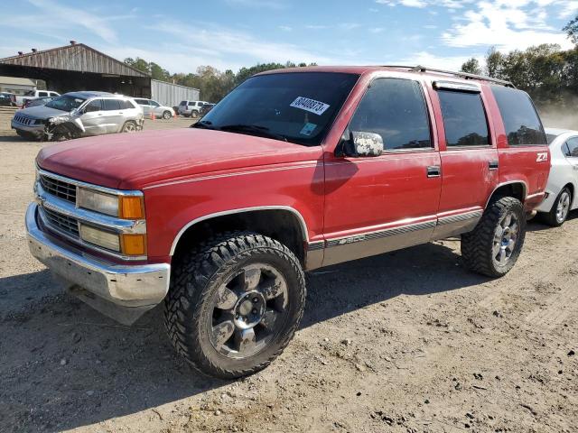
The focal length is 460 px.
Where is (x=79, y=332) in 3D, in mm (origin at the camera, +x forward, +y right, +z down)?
(3357, -1538, 850)

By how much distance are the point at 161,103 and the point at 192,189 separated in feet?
160

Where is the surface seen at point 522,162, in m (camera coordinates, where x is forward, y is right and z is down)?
(4.95, 2.52, -0.58)

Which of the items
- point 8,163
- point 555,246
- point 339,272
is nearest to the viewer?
point 339,272

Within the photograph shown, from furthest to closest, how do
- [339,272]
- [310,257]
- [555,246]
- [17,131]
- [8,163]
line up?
[17,131] > [8,163] > [555,246] > [339,272] > [310,257]

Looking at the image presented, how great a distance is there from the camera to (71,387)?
276 cm

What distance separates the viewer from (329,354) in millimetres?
3309

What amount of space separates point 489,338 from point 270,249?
6.73 ft

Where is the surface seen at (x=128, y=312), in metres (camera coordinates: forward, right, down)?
(2.71, -0.95, 0.57)

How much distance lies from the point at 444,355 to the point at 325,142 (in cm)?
181

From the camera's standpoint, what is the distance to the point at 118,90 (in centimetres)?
4816

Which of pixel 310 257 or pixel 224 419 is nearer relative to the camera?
pixel 224 419

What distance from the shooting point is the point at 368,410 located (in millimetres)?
2727

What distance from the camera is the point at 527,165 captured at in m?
5.03

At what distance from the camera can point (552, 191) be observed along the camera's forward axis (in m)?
7.35

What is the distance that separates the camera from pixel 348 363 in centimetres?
322

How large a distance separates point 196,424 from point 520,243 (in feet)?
13.7

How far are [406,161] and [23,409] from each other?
3.08 m

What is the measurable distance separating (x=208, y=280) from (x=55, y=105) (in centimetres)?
1570

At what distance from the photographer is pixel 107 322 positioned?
3.53 metres

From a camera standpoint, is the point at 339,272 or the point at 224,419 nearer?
the point at 224,419

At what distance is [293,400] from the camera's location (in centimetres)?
279

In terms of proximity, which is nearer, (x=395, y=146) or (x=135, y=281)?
(x=135, y=281)
